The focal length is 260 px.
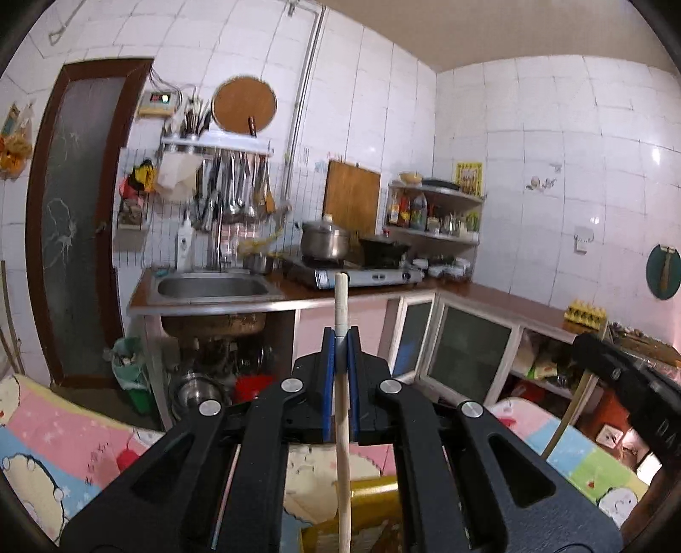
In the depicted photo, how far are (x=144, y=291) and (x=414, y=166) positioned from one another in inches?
80.44

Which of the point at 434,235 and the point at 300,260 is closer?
the point at 300,260

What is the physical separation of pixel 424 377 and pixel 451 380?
0.629 ft

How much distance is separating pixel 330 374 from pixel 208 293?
0.967 meters

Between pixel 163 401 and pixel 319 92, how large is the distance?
6.019 ft

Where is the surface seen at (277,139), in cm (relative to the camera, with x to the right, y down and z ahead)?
(-35.2, -73.5, 131.7)

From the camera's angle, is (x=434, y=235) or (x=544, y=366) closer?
(x=544, y=366)

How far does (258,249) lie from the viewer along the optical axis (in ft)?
4.448

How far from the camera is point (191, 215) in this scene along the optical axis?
1121 mm

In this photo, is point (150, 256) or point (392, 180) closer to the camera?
point (150, 256)

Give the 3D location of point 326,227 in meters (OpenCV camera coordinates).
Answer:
(-0.065, -0.199, 1.196)

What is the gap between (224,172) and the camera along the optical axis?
1135 millimetres

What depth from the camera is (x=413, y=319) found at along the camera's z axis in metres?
1.421

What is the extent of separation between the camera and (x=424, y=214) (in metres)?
1.827

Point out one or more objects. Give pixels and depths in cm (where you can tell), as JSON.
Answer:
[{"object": "sink", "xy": [213, 287], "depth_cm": 98.0}, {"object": "gas stove", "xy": [353, 275]}, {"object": "steel pot", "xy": [326, 243], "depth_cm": 120.2}, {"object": "corner shelf", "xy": [434, 213], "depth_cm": 185.8}, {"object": "counter", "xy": [490, 294]}, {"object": "pale wooden utensil handle", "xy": [341, 306], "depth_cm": 12.7}]

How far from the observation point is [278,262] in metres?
1.361

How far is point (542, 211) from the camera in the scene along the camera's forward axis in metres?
1.378

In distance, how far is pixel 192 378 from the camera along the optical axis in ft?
3.096
